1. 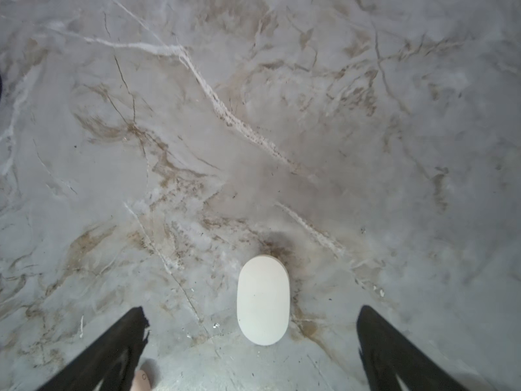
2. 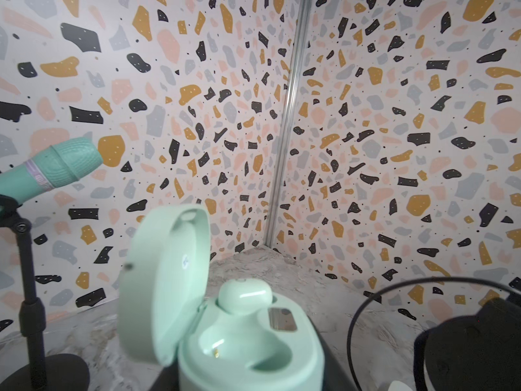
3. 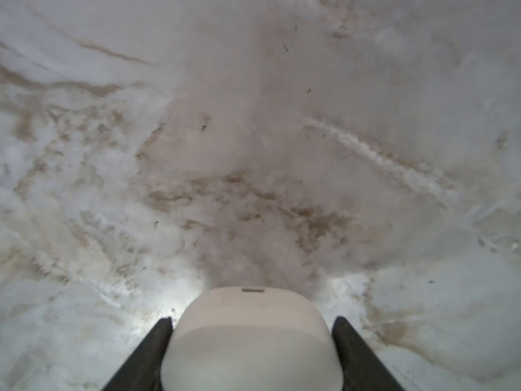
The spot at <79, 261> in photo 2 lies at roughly 451 mm from the camera.
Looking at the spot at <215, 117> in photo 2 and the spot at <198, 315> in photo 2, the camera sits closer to the spot at <198, 315> in photo 2.
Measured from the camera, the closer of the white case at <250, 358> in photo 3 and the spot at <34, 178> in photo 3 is the white case at <250, 358> in photo 3.
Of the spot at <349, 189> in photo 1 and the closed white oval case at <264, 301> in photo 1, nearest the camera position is the closed white oval case at <264, 301> in photo 1.
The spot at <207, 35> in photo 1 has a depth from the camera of 246 mm.
